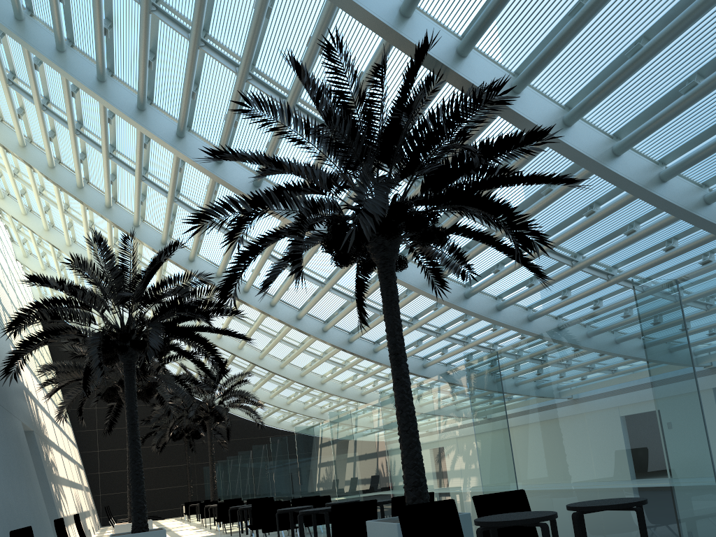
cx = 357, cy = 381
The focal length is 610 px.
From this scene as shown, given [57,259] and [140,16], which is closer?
[140,16]

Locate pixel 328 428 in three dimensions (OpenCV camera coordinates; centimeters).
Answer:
(-72, 114, 1472)

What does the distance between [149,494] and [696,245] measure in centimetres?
3129

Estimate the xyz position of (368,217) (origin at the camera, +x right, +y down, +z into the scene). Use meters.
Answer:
(0.11, -1.74, 6.44)

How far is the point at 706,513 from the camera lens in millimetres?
5046

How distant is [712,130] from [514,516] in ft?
24.3

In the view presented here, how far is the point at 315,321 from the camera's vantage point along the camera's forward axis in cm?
2033

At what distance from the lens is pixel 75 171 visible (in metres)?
17.5

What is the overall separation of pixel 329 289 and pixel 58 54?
8287mm

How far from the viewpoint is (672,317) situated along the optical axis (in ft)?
17.4

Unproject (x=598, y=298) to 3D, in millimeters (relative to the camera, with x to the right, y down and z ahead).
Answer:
(5878, -2043, 14876)

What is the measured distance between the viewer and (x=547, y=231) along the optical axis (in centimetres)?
1247

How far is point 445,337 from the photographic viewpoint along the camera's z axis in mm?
18156

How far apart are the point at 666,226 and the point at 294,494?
39.2ft

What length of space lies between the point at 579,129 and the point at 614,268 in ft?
15.6

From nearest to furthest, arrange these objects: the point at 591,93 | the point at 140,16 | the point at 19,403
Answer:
1. the point at 591,93
2. the point at 140,16
3. the point at 19,403

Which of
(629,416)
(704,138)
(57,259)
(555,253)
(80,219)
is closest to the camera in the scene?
(629,416)

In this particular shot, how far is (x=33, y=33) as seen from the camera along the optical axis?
500 inches

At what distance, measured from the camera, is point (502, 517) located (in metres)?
5.12

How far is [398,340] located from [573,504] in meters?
3.39

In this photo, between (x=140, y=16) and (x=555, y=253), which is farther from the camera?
(x=555, y=253)

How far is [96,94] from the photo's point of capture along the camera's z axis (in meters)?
12.9

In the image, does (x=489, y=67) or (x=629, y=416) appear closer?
(x=629, y=416)
